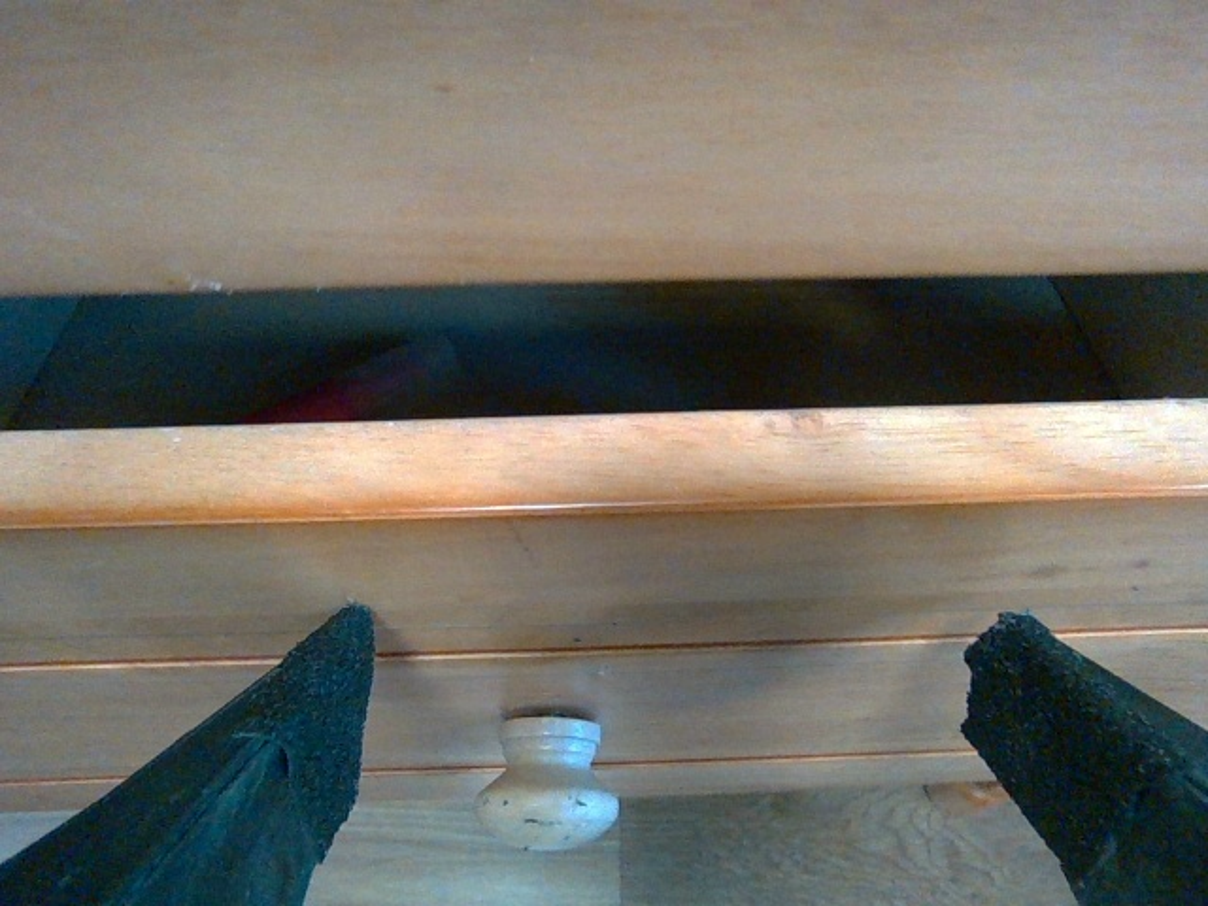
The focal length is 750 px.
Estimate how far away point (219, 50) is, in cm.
6.3
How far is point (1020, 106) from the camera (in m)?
0.069
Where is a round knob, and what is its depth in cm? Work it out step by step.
Position in the image: (550, 782)
Edges: (548, 710), (548, 850)
Size in pixels = 850 - 710 = 140 px
True size ≈ 2.5 cm
Depth = focal length × true size / size in pixels = 750 × 2.5 / 140 = 13.4 cm
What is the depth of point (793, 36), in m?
0.063
